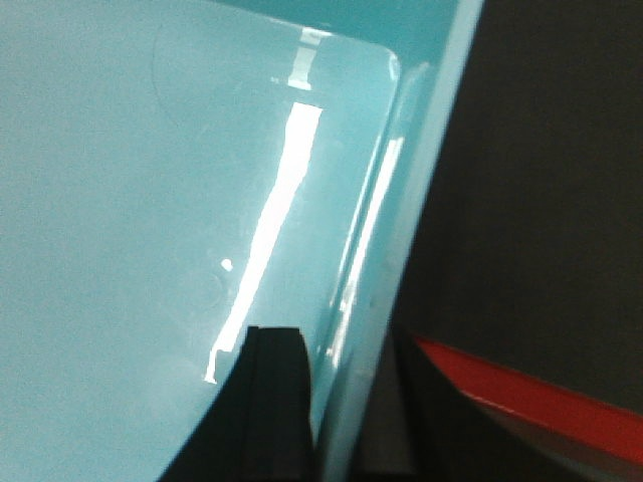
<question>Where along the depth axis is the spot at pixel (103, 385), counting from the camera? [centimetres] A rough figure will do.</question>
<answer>Maybe 18 centimetres.</answer>
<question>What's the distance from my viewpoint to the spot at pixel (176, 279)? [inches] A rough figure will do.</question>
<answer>Depth: 7 inches.</answer>
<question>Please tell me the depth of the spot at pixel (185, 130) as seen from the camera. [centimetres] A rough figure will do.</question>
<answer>About 19 centimetres.</answer>
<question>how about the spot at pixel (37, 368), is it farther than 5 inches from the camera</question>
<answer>yes</answer>
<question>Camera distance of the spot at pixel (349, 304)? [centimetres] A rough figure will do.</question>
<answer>Roughly 16 centimetres from the viewpoint.</answer>
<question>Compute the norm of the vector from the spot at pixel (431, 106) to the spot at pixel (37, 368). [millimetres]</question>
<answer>The distance is about 164 millimetres.</answer>
